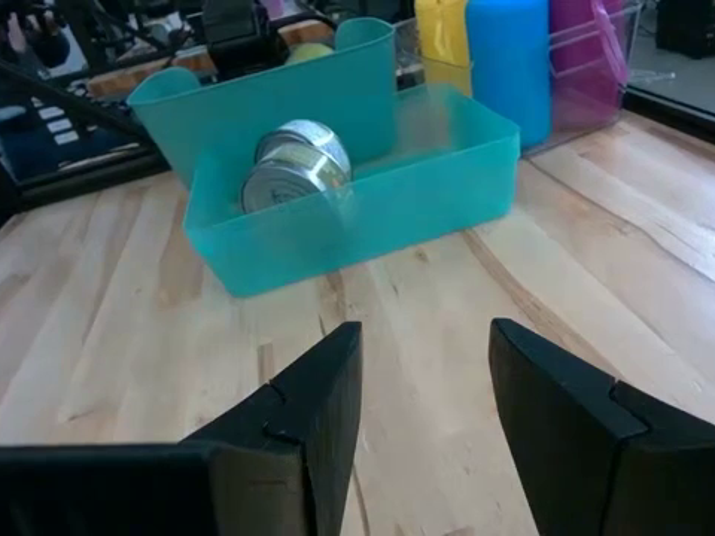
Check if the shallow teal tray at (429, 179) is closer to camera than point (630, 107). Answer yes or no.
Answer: Yes
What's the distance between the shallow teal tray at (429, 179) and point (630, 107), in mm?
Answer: 299 mm
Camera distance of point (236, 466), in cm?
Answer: 4.1 cm
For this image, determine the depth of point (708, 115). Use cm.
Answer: 40.9 cm
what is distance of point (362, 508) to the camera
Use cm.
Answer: 21.6 cm
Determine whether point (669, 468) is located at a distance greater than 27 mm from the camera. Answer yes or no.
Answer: Yes
